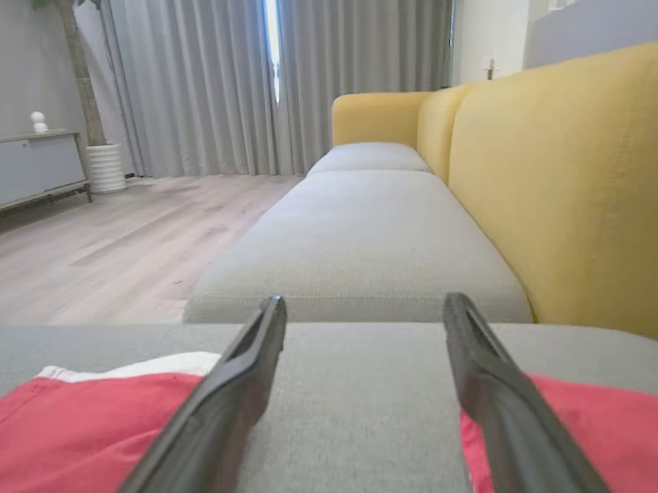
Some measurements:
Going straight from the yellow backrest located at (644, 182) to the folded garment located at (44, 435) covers 0.61 metres.
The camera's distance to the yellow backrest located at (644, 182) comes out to 0.44 metres.
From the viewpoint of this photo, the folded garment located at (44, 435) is 0.23 metres away.
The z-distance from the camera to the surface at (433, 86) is 3.37 metres.
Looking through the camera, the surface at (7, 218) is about 2.60 metres away.
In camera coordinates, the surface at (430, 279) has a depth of 0.60 metres.
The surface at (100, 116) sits 3.23 metres from the camera.
